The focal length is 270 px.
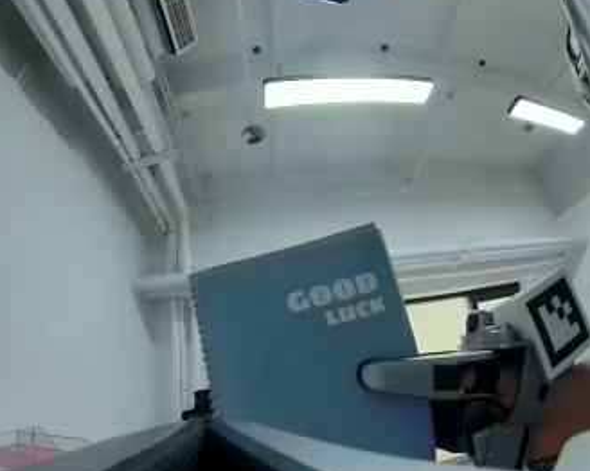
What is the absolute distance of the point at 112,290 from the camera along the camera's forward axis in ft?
4.712

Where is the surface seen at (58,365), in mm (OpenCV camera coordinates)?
(-1040, 576, 812)

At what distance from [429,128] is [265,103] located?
5.351 feet

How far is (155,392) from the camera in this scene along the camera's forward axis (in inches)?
71.06

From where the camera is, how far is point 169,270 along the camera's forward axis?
207.1cm

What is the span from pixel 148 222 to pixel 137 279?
1.873 ft

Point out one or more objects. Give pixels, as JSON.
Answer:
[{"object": "pink see-through desk organizer", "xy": [22, 457]}]

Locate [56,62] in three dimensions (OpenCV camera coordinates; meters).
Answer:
(-0.946, -0.845, 0.822)

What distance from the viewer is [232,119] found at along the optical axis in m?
2.039

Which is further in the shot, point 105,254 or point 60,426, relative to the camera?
point 105,254

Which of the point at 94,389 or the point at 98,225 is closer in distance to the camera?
the point at 94,389

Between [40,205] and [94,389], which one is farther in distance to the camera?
[94,389]

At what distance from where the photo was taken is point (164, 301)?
7.122 ft

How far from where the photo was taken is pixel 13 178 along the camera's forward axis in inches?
28.18

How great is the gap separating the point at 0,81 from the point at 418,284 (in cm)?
322.0

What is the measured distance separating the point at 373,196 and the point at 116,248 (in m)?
2.351

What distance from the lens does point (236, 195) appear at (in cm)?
259.2

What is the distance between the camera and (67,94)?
1.131m
